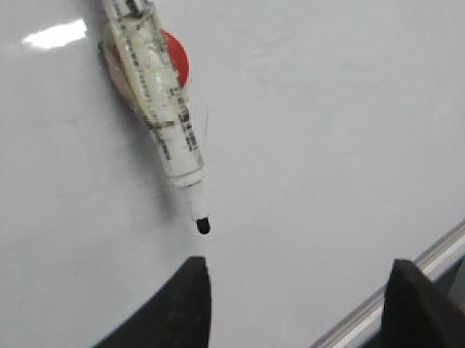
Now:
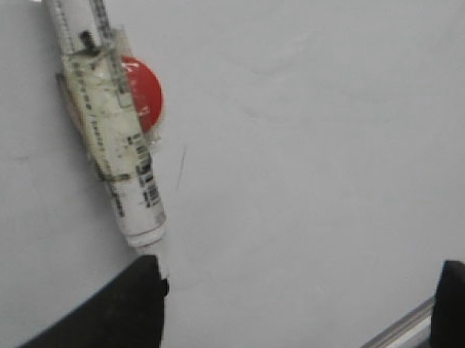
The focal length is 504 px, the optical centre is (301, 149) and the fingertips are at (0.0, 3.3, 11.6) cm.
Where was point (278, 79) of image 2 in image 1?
[282, 50]
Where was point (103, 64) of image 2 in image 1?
[145, 25]
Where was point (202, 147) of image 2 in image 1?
[224, 109]
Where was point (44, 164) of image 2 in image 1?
[90, 127]
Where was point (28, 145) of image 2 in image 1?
[75, 109]
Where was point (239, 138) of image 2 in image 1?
[254, 101]
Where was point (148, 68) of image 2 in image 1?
[175, 38]
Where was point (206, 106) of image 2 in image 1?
[225, 72]
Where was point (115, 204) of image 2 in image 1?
[162, 150]
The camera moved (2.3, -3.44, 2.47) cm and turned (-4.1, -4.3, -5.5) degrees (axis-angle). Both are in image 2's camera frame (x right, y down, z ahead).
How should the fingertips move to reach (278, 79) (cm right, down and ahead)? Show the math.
Same point in image 1: (282, 50)
Lens distortion: small
With the camera's turn undone = (282, 50) rotated by (4.1, 4.3, 5.5) degrees = (331, 12)
Parallax in y = 12 - 79 = -67 px
Pixels from centre = 12 - 149 = -137 px
Depth = (focal length * move down - pixels from centre * move ahead) / parallax = (504 * (-3.44) - (-137) * 2.47) / (-67) = (-1733.76 - (-338.39)) / (-67) = -1395.37 / (-67) = 20.8 cm
Right of the camera = (x - centre x) * depth / focal length = (278 - 301) * 20.8 / 504 = -0.9 cm
Down from the camera = (y - centre y) * depth / focal length = (79 - 149) * 20.8 / 504 = -2.9 cm
Offset = (right, down, depth) - fingertips = (-0.9, -2.9, 20.8) - (0.0, 3.3, 11.6) = (-0.9, -6.2, 9.2) cm
Between the fingers? no
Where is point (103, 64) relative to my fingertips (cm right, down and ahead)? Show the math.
Same point in image 1: (145, 25)
Lens distortion: small
With the camera's turn undone = (145, 25) rotated by (4.1, 4.3, 5.5) degrees = (197, -24)
Parallax in x = 197 - 103 = 94 px
Pixels from centre = 197 - 301 = -104 px
Depth = (focal length * move right - pixels from centre * move ahead) / parallax = (504 * 2.3 - (-104) * 2.47) / 94 = (1159.2 - (-256.88)) / 94 = 1416.08 / 94 = 15.1 cm
Right of the camera = (x - centre x) * depth / focal length = (103 - 301) * 15.1 / 504 = -5.9 cm
Down from the camera = (y - centre y) * depth / focal length = (64 - 149) * 15.1 / 504 = -2.5 cm
Offset = (right, down, depth) - fingertips = (-5.9, -2.5, 15.1) - (0.0, 3.3, 11.6) = (-5.9, -5.8, 3.5) cm
Between the fingers? no
